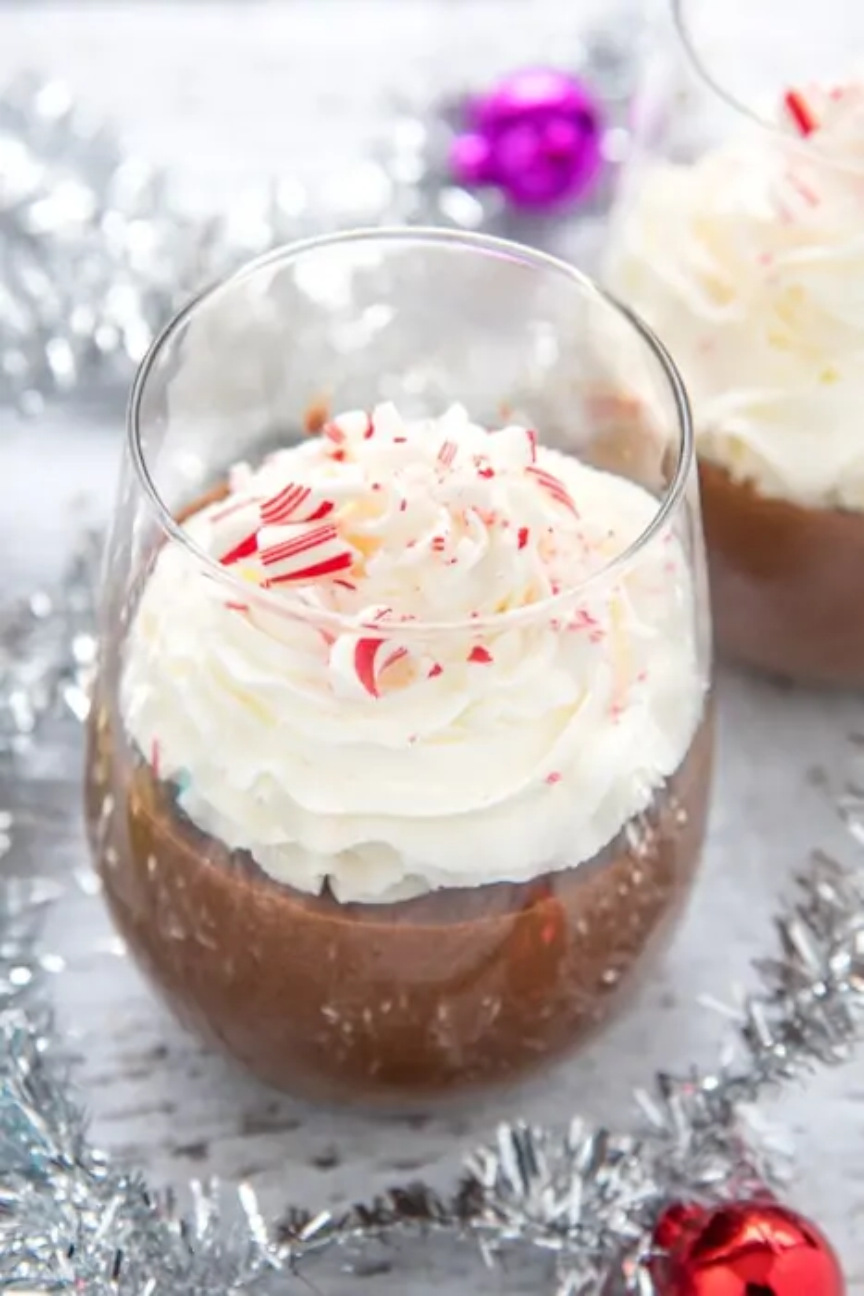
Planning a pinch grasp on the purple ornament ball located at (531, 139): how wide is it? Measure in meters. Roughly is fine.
In reality, the purple ornament ball located at (531, 139) is 0.03 m wide.
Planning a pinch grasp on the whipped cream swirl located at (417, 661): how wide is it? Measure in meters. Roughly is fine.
In reality, the whipped cream swirl located at (417, 661) is 0.08 m wide.
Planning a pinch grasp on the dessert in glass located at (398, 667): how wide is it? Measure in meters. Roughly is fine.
In reality, the dessert in glass located at (398, 667) is 0.09 m wide.
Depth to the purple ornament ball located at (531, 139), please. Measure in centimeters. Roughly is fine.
The distance from the camera to the purple ornament ball located at (531, 139) is 62 cm.
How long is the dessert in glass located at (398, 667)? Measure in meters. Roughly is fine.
End to end, the dessert in glass located at (398, 667) spans about 0.13 m.
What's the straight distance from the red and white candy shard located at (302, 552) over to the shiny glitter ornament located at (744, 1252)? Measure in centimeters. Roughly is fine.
A straight line from the red and white candy shard located at (302, 552) to the shiny glitter ornament located at (744, 1252) would be 12 cm long.
